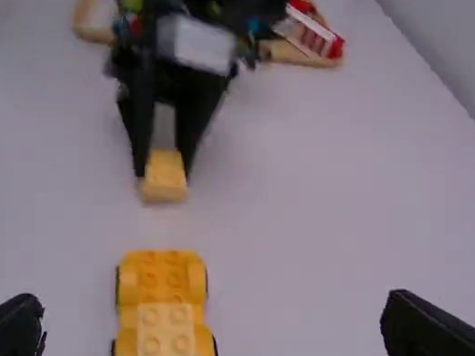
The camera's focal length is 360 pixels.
| sideways offset of the orange-yellow wheeled block assembly from fingertips | left: 1.0 inches |
| distance, fingertips to the yellow block near <165, 181> | 7.7 inches |
| depth of the orange-yellow wheeled block assembly | 7.5 inches |
| Cam-frame fingertip up/down to face the orange-yellow wheeled block assembly | down |
